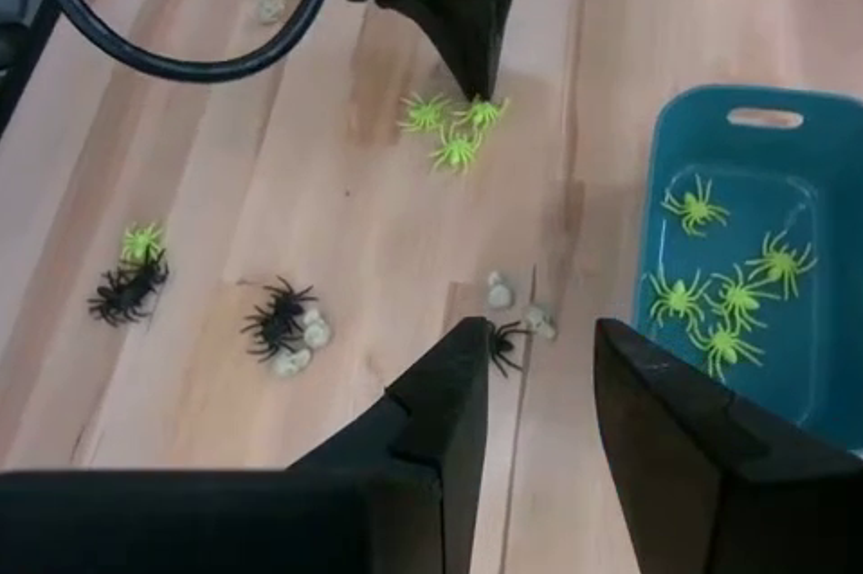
<question>Which way should the end effector shift to line up with the black spider at <274, 328>, left or right?</question>
<answer>Should be left.</answer>
<question>does the dark spider at <134, 281> fall within 20 inches of gripper tips
Yes or no?</question>
<answer>yes</answer>
<question>How far forward of the tool tip is the black spider at <274, 328>, along the tool axis (inches)?</question>
<answer>Around 7.1 inches forward.</answer>
